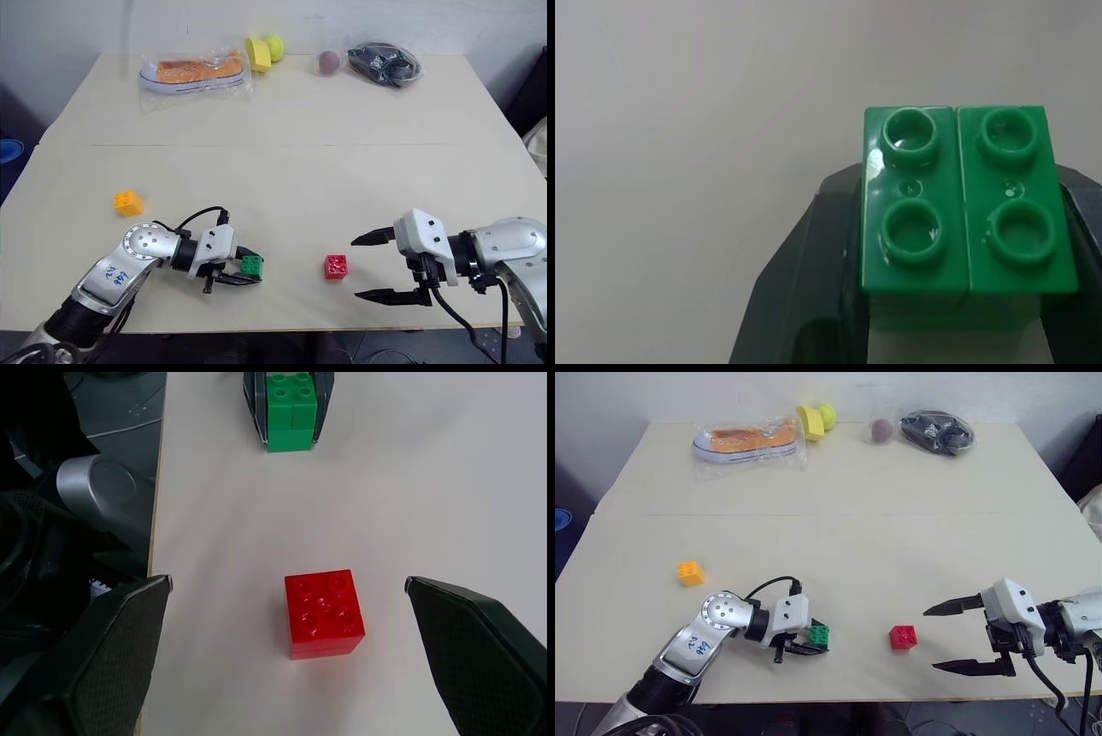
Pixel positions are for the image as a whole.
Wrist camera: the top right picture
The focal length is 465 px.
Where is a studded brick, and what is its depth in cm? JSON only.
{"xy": [967, 200], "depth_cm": 7.3}
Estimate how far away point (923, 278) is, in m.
0.068
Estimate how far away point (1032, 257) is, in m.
0.065
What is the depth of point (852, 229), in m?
0.072
